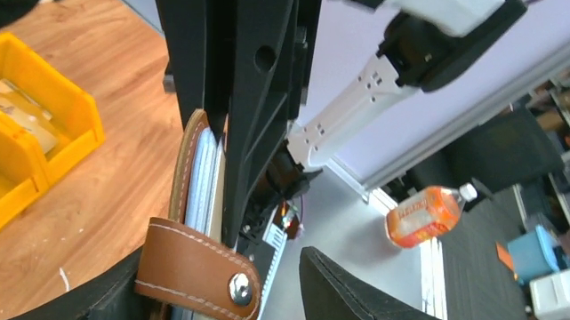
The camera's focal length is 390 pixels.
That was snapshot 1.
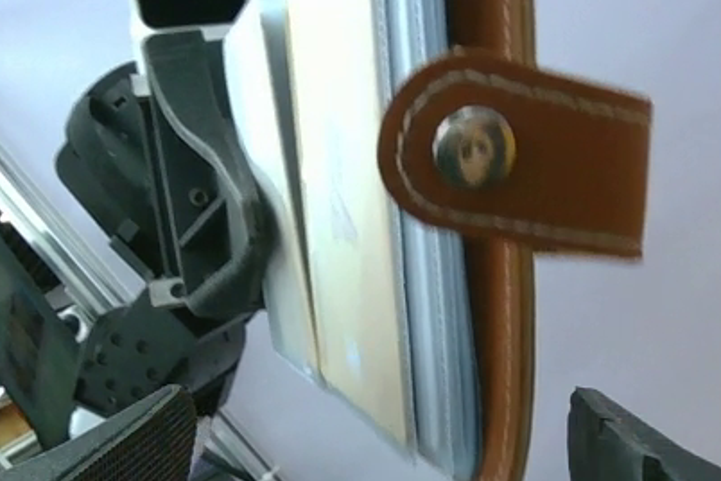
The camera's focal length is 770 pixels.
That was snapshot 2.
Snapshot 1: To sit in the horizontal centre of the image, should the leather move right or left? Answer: right
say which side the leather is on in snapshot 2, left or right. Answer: right
